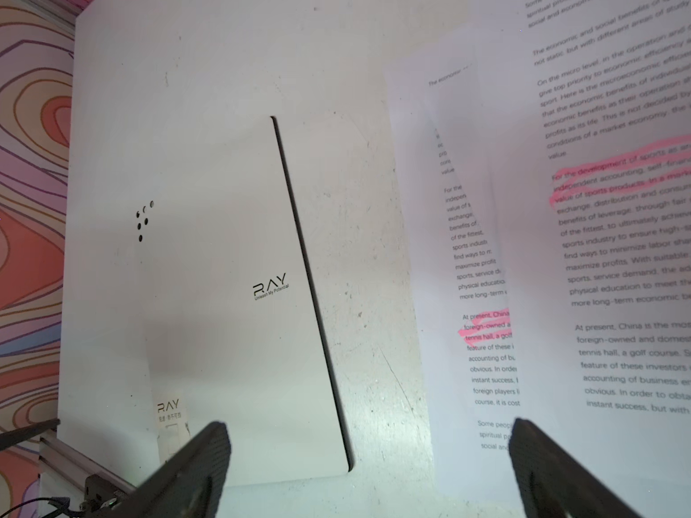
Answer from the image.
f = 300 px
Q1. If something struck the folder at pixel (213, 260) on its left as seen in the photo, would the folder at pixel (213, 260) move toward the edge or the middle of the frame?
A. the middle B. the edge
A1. A

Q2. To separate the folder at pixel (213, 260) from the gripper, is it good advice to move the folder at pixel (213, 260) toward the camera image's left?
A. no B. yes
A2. B

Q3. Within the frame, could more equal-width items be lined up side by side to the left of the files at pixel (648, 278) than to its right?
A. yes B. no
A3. A

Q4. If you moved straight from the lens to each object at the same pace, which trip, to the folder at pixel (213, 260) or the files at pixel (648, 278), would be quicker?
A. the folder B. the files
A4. B

